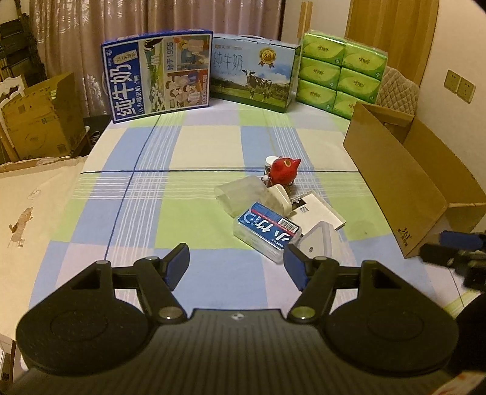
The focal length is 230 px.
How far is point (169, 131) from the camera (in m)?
0.52
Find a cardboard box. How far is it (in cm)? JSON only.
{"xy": [426, 192], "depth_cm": 25.4}
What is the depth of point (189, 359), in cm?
4.2
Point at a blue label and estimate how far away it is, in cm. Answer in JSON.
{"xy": [260, 220], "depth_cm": 30.8}
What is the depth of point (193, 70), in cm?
52.5
